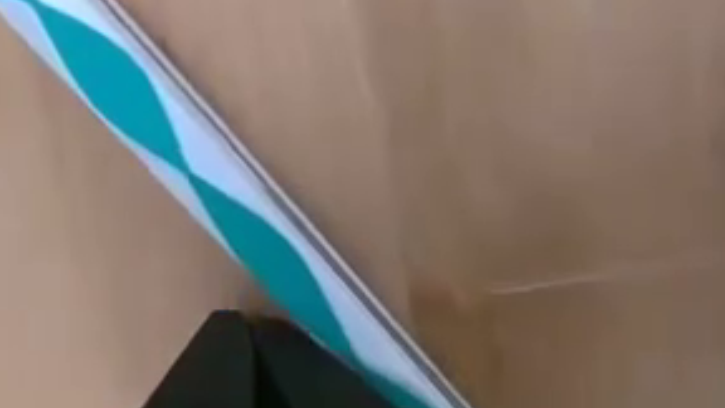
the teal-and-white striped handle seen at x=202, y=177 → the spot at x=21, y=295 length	3.3 cm.
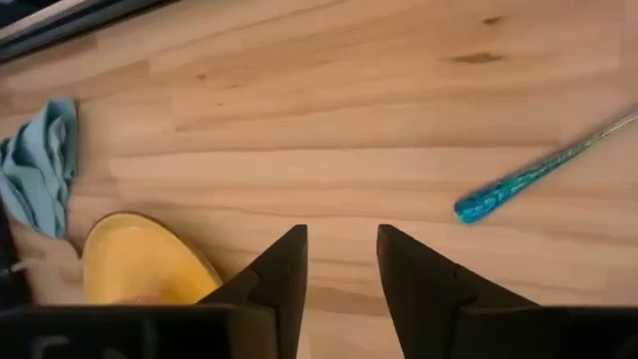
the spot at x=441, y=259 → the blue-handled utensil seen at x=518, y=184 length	14.3 cm.
